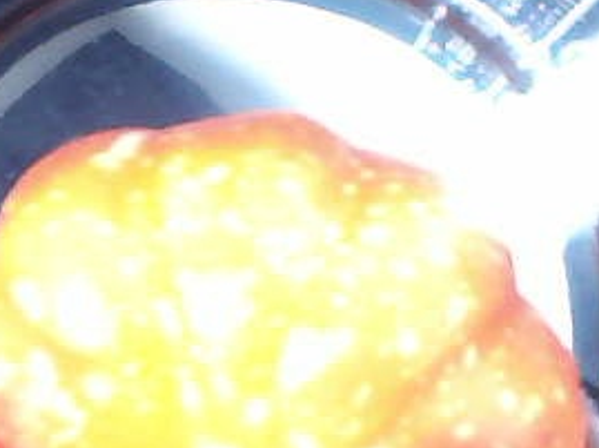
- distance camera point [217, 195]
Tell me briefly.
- Point [217, 195] sits 10 centimeters from the camera.
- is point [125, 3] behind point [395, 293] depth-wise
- Yes
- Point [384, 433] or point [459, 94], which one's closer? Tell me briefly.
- Of point [459, 94] and point [384, 433], the lower depth value goes to point [384, 433].
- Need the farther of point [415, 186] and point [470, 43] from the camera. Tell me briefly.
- In this photo, of point [415, 186] and point [470, 43], the more distant one is point [470, 43].
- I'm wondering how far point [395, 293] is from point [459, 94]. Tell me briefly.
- As the crow flies, point [459, 94] to point [395, 293] is 10 centimeters.
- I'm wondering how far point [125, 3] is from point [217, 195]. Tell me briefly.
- Point [125, 3] lies at a distance from point [217, 195] of about 10 centimeters.
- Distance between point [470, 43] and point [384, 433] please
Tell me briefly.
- Straight-line distance, point [470, 43] to point [384, 433]: 11 centimeters.
